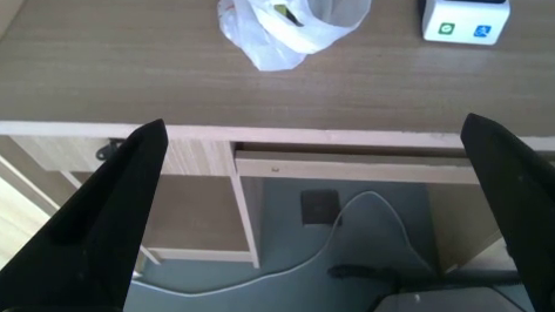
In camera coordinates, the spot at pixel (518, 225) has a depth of 100mm.
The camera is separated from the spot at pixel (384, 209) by 1122mm.
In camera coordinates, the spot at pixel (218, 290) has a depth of 1019mm.
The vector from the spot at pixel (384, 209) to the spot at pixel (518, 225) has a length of 1061mm.
